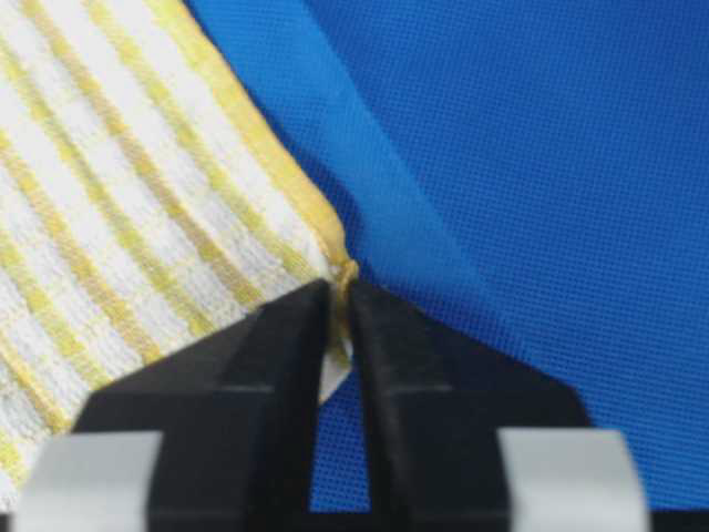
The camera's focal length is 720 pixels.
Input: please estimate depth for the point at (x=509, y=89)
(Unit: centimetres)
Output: About 18.4 cm
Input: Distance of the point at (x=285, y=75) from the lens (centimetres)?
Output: About 18.1 cm
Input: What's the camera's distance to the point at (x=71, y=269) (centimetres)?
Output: About 17.1 cm
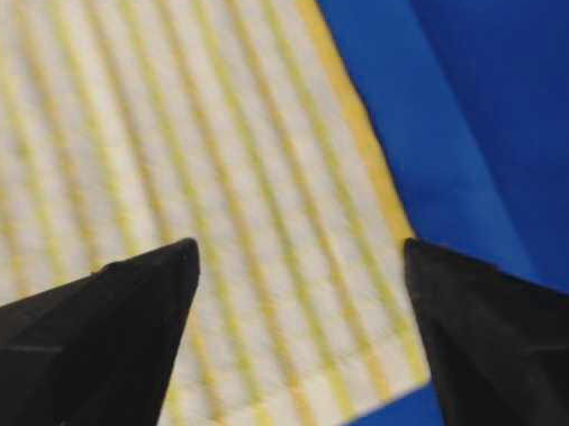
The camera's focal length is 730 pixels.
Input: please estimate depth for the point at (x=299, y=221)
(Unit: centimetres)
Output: About 27.0 cm
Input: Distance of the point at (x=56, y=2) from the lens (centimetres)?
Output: About 30.7 cm
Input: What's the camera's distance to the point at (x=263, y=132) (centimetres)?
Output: About 28.2 cm
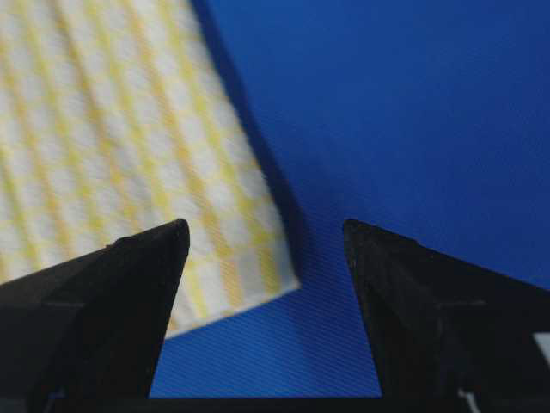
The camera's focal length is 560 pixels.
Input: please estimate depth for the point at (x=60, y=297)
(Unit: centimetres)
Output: About 8.9 cm
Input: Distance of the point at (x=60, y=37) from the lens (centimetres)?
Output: About 22.3 cm
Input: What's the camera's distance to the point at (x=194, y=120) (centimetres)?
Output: About 20.4 cm
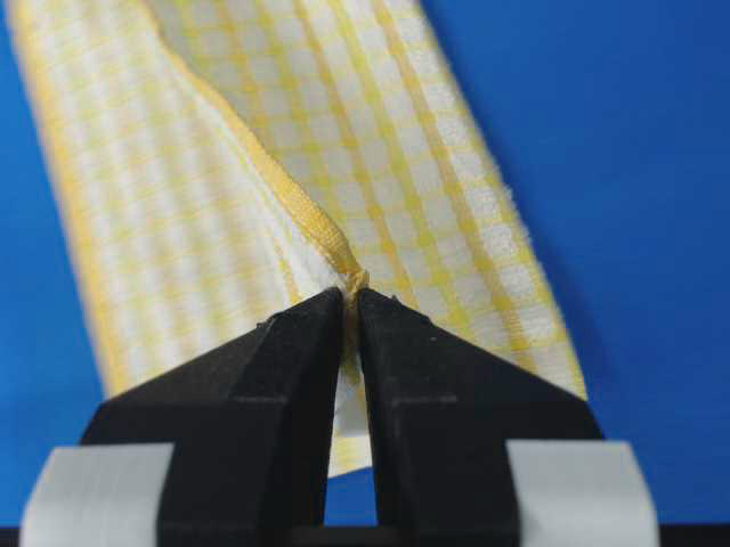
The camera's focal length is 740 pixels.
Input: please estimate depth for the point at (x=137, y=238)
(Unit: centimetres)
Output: About 26.0 cm
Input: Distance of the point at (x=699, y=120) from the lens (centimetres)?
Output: About 22.9 cm
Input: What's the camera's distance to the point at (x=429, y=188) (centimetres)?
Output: About 24.3 cm
